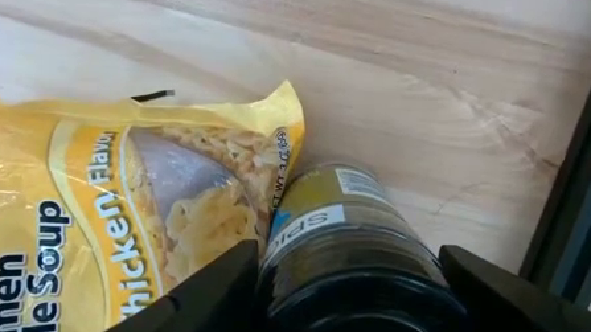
> need distance the yellow soup packet at (86,233) to the dark jar at (351,286)
Answer in inches. Roughly is fine. Format: JSON
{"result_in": 4}
> need distance the spot at (406,179) to the spot at (489,52)
Answer in inches. Roughly is fine. Format: JSON
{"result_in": 2}
> need distance the spot at (32,76) to the spot at (220,115)
Answer in inches. Roughly is fine. Format: JSON
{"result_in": 3}
> need distance the spot at (538,253) to the spot at (225,263)
Answer in inches. Roughly is fine. Format: JSON
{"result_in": 6}
> From this vantage point, how far off is the yellow soup packet at (86,233) in inches? Roughly is fine. Format: JSON
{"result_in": 5}
> What distance is the dark jar at (351,286) from the camera at in inches? Roughly is fine. Format: JSON
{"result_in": 3}
> Taking 10 in as the threshold, is the spot at (32,76) beyond it from the camera? Format: JSON
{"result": false}
> camera to the spot at (225,263) distance pls
Answer in inches. Roughly is fine. Format: JSON
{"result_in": 4}
